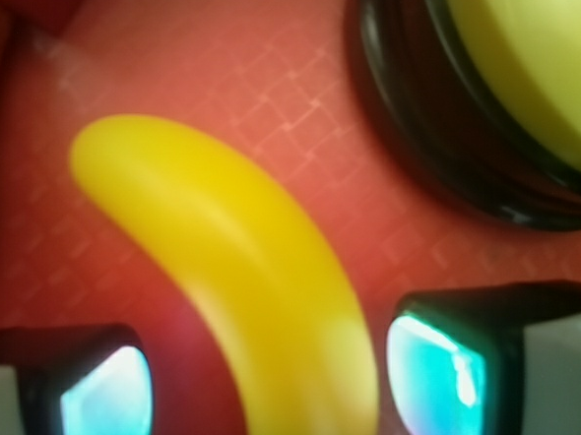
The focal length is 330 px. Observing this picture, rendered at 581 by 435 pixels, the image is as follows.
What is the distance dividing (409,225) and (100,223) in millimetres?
82

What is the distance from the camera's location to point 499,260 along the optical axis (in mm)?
90

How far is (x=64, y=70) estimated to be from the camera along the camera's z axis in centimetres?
8.2

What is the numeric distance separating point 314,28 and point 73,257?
8.9 cm

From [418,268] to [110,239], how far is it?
8.2cm

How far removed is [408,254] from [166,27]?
0.090m

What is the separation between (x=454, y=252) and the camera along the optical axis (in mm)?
89

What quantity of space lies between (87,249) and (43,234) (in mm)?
13

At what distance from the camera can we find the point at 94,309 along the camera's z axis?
8.0 centimetres

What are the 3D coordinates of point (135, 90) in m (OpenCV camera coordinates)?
(-0.041, -0.034, 0.084)

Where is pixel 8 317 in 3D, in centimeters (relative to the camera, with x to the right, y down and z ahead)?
(-7.6, 2.7, 7.8)

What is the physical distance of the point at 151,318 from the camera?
8.1cm

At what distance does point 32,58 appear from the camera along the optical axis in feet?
0.266

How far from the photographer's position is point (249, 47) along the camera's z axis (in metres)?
0.087

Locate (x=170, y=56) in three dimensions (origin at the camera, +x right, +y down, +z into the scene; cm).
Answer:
(-3.2, -4.3, 8.5)

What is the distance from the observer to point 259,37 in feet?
0.287

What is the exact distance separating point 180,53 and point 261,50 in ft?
0.071

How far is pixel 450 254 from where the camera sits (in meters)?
0.089
